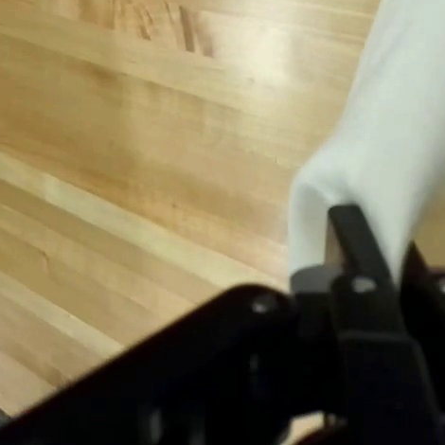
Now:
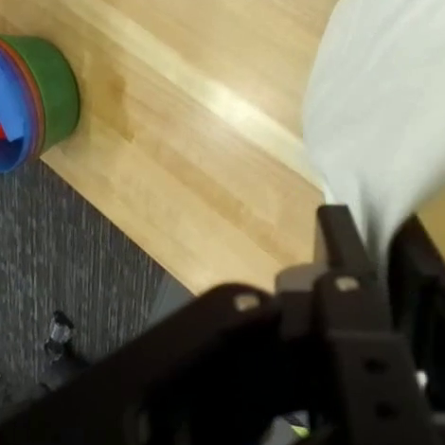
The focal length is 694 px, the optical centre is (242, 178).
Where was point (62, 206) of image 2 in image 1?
hidden
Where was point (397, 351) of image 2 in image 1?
on the gripper
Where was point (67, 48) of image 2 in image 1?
hidden
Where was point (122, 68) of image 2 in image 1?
hidden
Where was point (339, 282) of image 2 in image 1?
on the gripper
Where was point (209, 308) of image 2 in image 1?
on the gripper
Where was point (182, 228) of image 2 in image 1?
out of view
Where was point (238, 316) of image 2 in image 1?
on the gripper
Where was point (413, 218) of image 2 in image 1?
on the gripper
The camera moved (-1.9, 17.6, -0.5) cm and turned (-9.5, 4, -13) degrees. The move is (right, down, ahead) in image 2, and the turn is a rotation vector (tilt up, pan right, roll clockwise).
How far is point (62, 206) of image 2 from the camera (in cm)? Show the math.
Match in image 1: hidden, so can't triangulate
Depth by eye ≈ 251.7 cm
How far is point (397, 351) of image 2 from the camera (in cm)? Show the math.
Match in image 1: it moves with the camera, so can't triangulate
Depth by eye ≈ 9.9 cm
